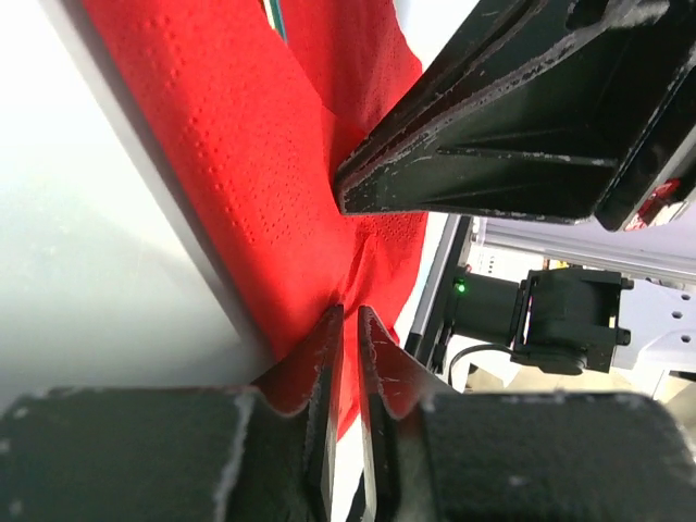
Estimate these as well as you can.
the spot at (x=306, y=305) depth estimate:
0.123 m.
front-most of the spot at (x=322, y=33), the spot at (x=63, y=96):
The spot at (x=63, y=96).
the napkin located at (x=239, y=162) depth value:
0.082 m.
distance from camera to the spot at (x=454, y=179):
0.126 m.
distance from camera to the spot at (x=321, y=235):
0.122 m.
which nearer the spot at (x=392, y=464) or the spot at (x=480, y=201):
The spot at (x=392, y=464).
